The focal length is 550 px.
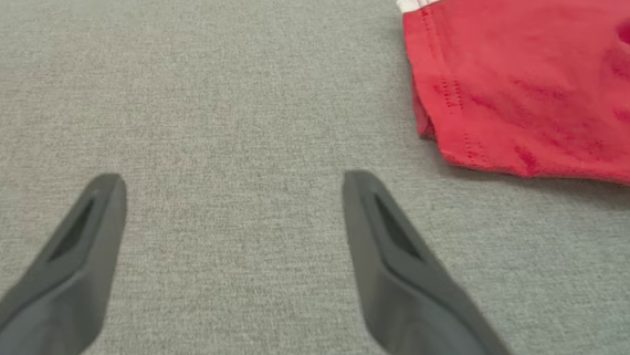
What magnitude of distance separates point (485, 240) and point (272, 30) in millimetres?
190

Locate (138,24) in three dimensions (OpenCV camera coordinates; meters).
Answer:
(-0.115, -0.100, 0.340)

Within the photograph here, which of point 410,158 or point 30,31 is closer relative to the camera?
point 410,158

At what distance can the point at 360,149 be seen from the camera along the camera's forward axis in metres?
0.261

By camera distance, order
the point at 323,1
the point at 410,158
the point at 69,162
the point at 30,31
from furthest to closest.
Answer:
the point at 323,1 > the point at 30,31 > the point at 410,158 > the point at 69,162

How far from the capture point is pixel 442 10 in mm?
330

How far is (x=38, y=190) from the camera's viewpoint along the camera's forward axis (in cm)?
21.8

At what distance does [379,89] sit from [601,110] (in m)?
0.100

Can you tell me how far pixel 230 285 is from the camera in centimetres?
19.9

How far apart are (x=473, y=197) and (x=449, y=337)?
17.6 centimetres

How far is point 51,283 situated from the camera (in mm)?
75

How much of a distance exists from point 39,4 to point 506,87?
0.315 metres

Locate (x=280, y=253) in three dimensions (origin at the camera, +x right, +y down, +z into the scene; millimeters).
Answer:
(-14, 29, 212)

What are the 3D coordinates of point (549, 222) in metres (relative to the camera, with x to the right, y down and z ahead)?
(0.092, 0.018, 0.241)

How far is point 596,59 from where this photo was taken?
0.263m

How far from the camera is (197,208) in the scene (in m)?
0.223

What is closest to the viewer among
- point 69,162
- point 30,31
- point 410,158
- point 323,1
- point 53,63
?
point 69,162

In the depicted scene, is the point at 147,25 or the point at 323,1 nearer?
the point at 147,25

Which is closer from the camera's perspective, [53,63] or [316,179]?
[316,179]

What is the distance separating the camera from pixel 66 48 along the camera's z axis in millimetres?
307

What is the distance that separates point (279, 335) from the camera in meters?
0.188

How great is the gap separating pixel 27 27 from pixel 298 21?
0.598 ft

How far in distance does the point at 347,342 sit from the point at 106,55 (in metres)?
0.215
